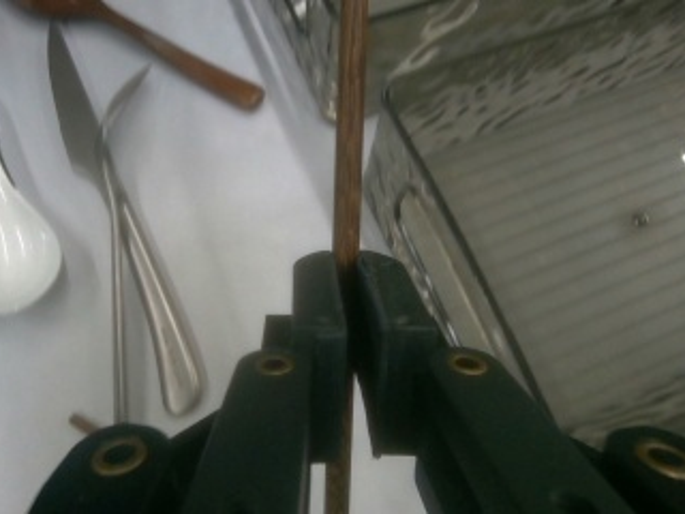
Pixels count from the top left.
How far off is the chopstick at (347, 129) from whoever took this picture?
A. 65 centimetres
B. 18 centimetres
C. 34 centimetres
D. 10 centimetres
D

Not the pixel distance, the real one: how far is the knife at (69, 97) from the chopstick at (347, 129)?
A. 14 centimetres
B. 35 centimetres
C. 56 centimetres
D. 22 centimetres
D

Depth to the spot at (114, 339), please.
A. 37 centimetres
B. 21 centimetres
B

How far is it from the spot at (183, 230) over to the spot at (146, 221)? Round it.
2 centimetres

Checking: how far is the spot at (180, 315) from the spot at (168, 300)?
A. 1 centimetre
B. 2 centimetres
A

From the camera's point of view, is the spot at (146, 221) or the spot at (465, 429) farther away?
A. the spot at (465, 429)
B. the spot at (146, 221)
B

